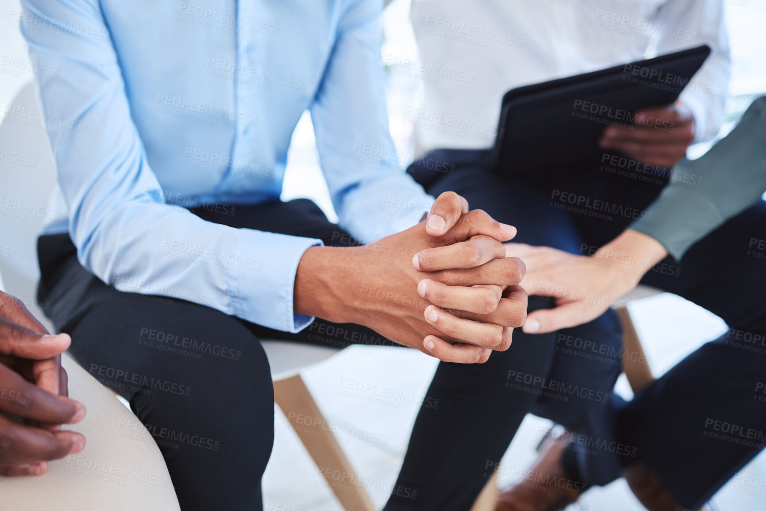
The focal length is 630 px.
Which of these two is further from the camera: the shirt cuff located at 267,278, the black tablet? The black tablet
Distance of the shirt cuff located at 267,278 relative to the black tablet located at 583,111 (cm)? 35.9 centimetres
Need depth of the spot at 165,23 from the camera. [cm] 58.9 centimetres
Identify whichever of the spot at 489,198 and the spot at 144,279 lies farther from the camera. The spot at 489,198
Depth reading at the spot at 143,397 (cm)? 47.8 centimetres
Work out how far the spot at 489,198 is from the spot at 143,397. [cm] 39.9 centimetres
